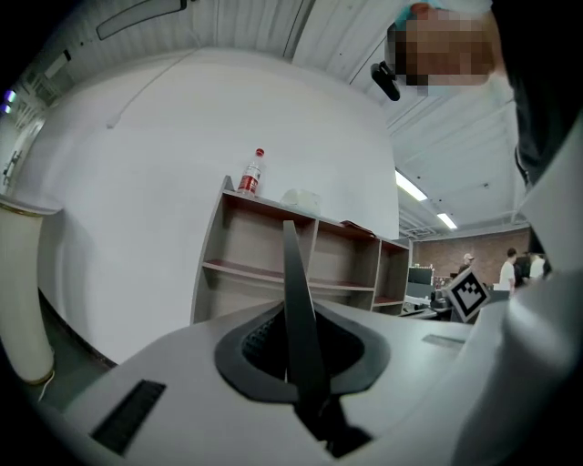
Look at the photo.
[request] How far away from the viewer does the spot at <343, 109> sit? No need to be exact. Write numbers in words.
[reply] Seven hundred seventy-seven millimetres
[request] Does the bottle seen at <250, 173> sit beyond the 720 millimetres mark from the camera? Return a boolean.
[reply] False
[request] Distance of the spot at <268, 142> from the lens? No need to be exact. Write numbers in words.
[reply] Five hundred sixty-seven millimetres
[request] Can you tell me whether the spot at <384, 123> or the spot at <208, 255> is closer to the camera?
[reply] The spot at <208, 255>
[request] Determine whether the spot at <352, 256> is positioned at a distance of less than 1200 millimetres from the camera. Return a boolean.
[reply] True
